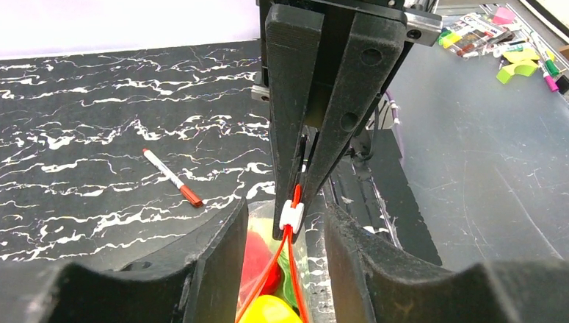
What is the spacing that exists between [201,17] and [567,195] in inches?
29.29

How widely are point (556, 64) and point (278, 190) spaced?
809mm

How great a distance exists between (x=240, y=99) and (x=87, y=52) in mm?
352

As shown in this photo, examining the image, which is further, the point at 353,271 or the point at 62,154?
the point at 62,154

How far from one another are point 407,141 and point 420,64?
225 millimetres

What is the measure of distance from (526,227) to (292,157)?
47.1 centimetres

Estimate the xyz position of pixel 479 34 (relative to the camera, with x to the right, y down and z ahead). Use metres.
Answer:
(0.434, -0.282, 0.698)

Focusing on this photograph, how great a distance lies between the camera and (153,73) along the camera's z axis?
24.76 inches

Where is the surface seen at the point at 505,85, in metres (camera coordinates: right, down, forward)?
(0.450, -0.154, 0.638)

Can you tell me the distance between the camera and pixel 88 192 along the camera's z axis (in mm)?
471

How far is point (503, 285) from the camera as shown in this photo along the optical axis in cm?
3.2

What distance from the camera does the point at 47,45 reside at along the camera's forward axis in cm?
67.1

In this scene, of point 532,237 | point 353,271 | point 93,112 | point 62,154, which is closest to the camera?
point 353,271

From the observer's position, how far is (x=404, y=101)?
0.602 meters

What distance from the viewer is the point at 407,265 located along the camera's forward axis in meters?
0.074

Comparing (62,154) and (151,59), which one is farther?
(151,59)

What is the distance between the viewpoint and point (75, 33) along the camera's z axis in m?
0.673

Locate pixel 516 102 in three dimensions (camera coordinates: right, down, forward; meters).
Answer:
(0.453, -0.115, 0.610)

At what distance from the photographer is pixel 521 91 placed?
0.629 m

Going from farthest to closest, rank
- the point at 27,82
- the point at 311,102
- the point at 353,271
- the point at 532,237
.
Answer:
the point at 27,82, the point at 532,237, the point at 311,102, the point at 353,271

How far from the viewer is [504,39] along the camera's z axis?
710 mm

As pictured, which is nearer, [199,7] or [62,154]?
[62,154]
